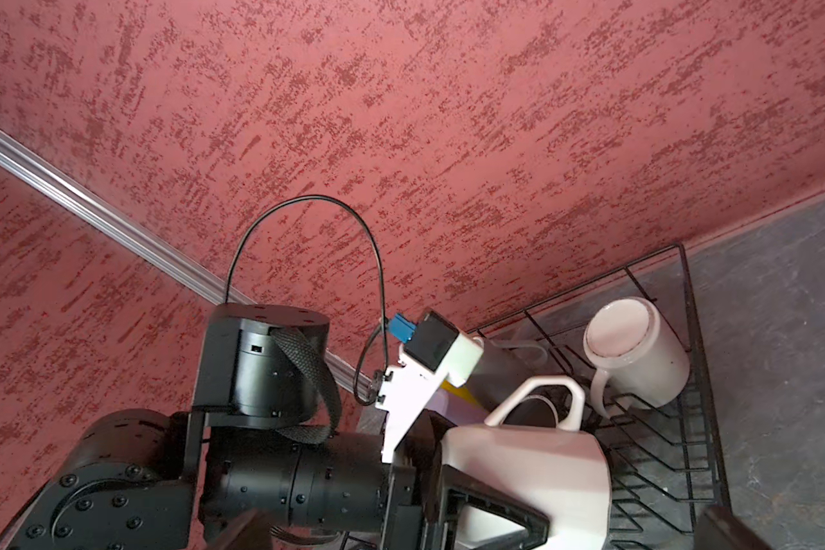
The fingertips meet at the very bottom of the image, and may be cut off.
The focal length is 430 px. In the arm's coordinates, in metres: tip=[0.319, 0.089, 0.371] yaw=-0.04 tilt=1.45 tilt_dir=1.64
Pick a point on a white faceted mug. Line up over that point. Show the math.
White faceted mug: at (534, 471)
Where the gripper would land: below the picture
Error right in the picture ≈ -0.077 m
Error up in the picture ≈ 0.114 m
Picture right, in the arm's axes = (cos(yaw), sin(yaw)) = (cos(-0.04), sin(-0.04)) = (0.999, -0.040)
Picture up, in the arm's axes = (-sin(yaw), cos(yaw)) = (0.040, 0.999)
Move = error right × picture right + error up × picture up = -0.077 × (0.999, -0.040) + 0.114 × (0.040, 0.999) = (-0.072, 0.117) m
New position = tip + move = (0.319, 0.089) + (-0.072, 0.117) = (0.247, 0.206) m
Length of the move = √((-0.072)² + 0.117²) = 0.137 m
Already lined up (within 0.02 m)? 0.137 ≥ 0.02, so no
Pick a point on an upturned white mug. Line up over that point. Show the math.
Upturned white mug: at (635, 351)
Where the gripper would land: below the picture
Error right in the picture ≈ -0.012 m
Error up in the picture ≈ 0.250 m
Picture right, in the arm's axes = (cos(yaw), sin(yaw)) = (cos(-0.04), sin(-0.04)) = (0.999, -0.040)
Picture up, in the arm's axes = (-sin(yaw), cos(yaw)) = (0.040, 0.999)
Move = error right × picture right + error up × picture up = -0.012 × (0.999, -0.040) + 0.250 × (0.040, 0.999) = (-0.002, 0.250) m
New position = tip + move = (0.319, 0.089) + (-0.002, 0.250) = (0.317, 0.339) m
Length of the move = √((-0.002)² + 0.250²) = 0.250 m
Already lined up (within 0.02 m)? 0.250 ≥ 0.02, so no
